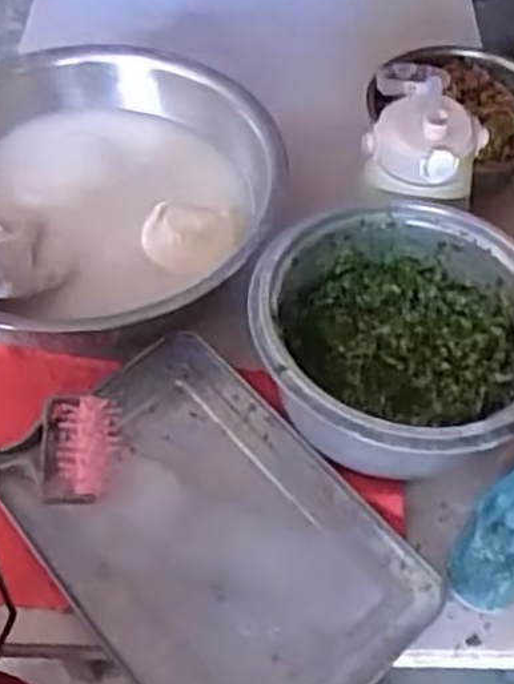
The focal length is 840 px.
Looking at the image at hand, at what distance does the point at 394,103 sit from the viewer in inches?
30.92

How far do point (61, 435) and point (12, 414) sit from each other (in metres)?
0.091

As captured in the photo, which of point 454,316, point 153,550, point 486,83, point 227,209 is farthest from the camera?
point 486,83

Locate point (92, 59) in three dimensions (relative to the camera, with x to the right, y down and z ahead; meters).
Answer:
(-0.178, -0.307, 0.916)

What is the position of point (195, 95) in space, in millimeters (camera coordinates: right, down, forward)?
(-66, -265, 907)

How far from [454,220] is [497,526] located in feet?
0.979

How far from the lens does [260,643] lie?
2.121ft

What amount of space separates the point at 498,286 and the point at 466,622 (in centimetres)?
28.8

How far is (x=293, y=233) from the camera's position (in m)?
0.726

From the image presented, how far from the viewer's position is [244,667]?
2.079ft

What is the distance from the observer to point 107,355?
801 mm

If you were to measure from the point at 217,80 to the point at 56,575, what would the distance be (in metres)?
0.521

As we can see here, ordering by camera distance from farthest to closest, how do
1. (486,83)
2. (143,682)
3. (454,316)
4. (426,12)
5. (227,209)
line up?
(426,12), (486,83), (227,209), (454,316), (143,682)

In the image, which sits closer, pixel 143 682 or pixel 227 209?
pixel 143 682

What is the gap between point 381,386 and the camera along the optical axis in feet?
2.417

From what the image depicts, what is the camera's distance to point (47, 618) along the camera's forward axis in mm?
654

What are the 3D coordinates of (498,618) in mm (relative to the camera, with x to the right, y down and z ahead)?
(192, 220, 674)

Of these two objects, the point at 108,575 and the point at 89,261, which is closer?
the point at 108,575

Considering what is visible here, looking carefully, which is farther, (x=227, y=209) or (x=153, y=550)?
(x=227, y=209)

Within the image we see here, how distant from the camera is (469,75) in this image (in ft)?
3.189

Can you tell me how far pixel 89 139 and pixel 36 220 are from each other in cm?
12.6

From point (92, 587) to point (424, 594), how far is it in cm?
26.3

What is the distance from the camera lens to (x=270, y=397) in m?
0.776
